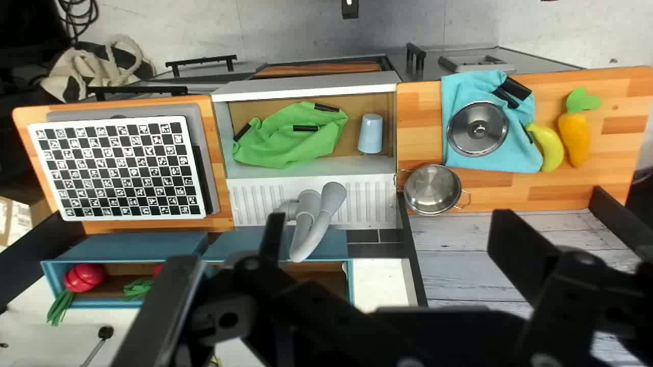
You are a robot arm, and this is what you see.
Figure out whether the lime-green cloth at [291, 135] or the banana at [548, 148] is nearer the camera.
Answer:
banana
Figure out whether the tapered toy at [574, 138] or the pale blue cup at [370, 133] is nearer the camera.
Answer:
tapered toy
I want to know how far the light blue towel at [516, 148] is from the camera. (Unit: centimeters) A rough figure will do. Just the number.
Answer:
63
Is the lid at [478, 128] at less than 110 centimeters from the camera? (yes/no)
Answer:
Yes.
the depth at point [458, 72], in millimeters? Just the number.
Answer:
674
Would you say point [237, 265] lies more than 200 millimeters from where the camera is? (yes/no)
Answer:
No.
